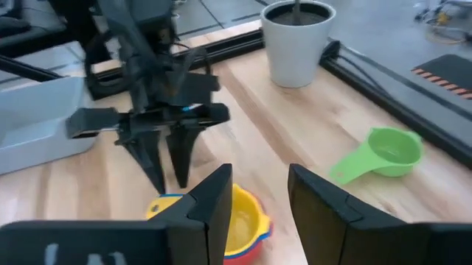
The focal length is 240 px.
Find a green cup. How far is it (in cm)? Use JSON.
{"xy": [386, 152], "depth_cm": 36.8}
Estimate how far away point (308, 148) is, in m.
0.394
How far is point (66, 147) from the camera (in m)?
0.403
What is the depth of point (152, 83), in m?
0.260
